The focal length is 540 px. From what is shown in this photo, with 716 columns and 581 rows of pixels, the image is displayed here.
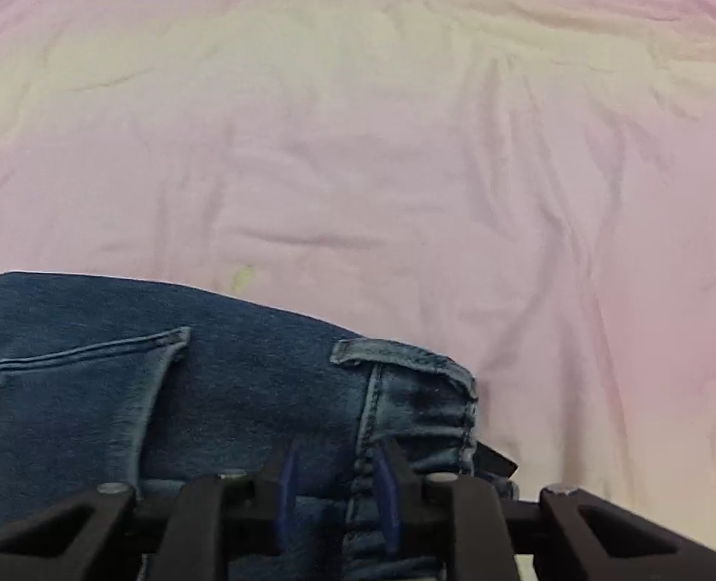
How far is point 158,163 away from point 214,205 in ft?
0.265

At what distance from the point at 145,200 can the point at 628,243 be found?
0.347 m

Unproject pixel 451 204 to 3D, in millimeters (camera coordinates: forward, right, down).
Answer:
(362, 63, -58)

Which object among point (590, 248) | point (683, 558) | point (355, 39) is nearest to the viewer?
point (683, 558)

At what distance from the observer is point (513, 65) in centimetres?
46.1

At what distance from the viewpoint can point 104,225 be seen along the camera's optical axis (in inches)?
14.79

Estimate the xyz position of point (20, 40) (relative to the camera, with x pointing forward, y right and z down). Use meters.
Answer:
(0.610, -0.477, -0.367)

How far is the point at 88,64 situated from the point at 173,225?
327mm

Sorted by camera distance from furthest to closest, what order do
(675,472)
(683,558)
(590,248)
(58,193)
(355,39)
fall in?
(355,39) > (58,193) > (590,248) > (675,472) > (683,558)

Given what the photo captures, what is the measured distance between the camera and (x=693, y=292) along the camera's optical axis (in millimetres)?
305

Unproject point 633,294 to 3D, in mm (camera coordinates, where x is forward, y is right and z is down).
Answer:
(308, 171, 0)

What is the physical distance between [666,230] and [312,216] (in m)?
0.248

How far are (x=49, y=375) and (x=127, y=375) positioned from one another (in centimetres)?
4.4

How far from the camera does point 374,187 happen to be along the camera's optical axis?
37.6 cm

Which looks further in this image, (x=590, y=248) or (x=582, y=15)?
(x=582, y=15)

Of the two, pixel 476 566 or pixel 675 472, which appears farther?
pixel 675 472

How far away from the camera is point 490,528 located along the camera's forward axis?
75 mm

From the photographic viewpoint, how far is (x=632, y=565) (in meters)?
0.060

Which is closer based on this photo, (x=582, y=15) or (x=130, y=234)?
(x=130, y=234)

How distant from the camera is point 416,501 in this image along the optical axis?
0.092 meters

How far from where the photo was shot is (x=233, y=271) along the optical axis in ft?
1.110

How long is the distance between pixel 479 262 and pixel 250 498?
26.3 cm

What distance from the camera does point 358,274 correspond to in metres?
0.331
